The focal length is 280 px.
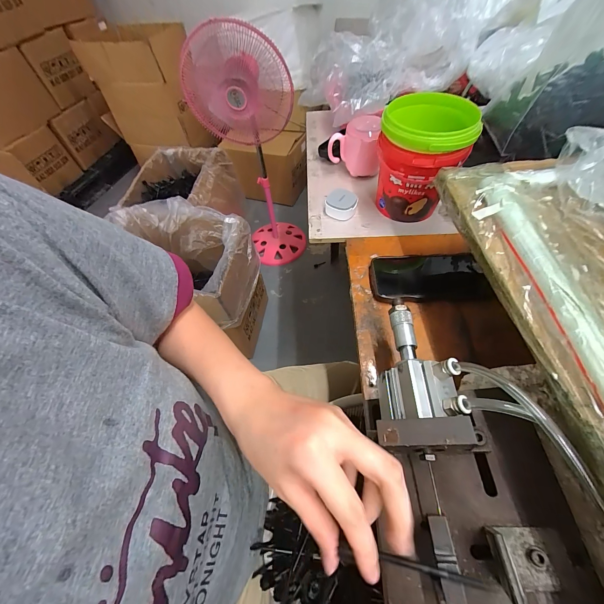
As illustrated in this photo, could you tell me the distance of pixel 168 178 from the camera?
1229 mm

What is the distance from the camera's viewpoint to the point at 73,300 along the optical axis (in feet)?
0.54

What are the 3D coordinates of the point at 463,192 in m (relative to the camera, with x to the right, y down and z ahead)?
(0.185, -0.126, 0.318)

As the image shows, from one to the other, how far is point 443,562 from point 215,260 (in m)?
0.97

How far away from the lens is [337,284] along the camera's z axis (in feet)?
4.16

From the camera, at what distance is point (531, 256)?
0.793 feet

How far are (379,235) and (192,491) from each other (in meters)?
0.43

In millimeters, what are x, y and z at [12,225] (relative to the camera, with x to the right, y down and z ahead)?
(-152, -40, 146)

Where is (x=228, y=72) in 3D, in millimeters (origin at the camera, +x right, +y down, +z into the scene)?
(-226, -704, 851)

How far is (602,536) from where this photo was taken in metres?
0.21

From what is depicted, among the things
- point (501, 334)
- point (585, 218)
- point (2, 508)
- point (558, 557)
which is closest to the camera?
point (2, 508)

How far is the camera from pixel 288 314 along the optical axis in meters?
1.26

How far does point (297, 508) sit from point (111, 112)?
6.837 feet

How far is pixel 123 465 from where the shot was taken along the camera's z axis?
0.16 metres

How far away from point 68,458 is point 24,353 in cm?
5.6

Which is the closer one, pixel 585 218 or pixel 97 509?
pixel 97 509

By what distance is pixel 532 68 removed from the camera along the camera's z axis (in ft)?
1.31

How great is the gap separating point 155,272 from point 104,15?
268.3 centimetres

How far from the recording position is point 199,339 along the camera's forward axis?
282mm

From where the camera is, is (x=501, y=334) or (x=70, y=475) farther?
(x=501, y=334)

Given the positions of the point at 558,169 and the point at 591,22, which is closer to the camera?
the point at 558,169

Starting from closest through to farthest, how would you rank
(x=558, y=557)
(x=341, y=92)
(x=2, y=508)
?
(x=2, y=508) < (x=558, y=557) < (x=341, y=92)

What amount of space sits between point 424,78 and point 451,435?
0.68 m
